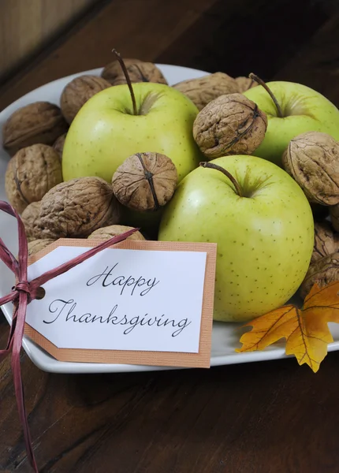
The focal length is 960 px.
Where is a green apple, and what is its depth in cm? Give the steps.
Pixel: (245, 232)
Endpoints: (210, 162), (280, 305)
Span in pixels = sqrt((280 - 210)**2 + (305 - 162)**2) = 159 px
Physical span ~ 7.5 cm
Depth = focal length * physical span / span in pixels = 960 * 7.5 / 159 = 45.3 cm
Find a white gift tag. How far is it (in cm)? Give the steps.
Pixel: (124, 301)
Endpoints: (28, 306), (211, 298)
Span in pixels = sqrt((211 - 28)**2 + (306 - 298)**2) = 183 px
Physical span ~ 8.2 cm
Depth = focal length * physical span / span in pixels = 960 * 8.2 / 183 = 43.0 cm
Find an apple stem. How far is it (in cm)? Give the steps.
Pixel: (127, 80)
Endpoints: (116, 50), (137, 113)
Span in pixels = sqrt((137 - 116)**2 + (113 - 50)**2) = 66 px
Physical span ~ 3.4 cm
Depth = focal length * physical span / span in pixels = 960 * 3.4 / 66 = 49.5 cm
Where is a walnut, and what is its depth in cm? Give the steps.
Pixel: (79, 207)
Endpoints: (40, 216), (116, 199)
Span in pixels = sqrt((116 - 40)**2 + (216 - 199)**2) = 78 px
Physical span ~ 3.8 cm
Depth = focal length * physical span / span in pixels = 960 * 3.8 / 78 = 46.8 cm
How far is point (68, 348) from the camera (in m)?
0.426
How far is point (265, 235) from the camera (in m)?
0.440
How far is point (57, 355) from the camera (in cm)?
42.7
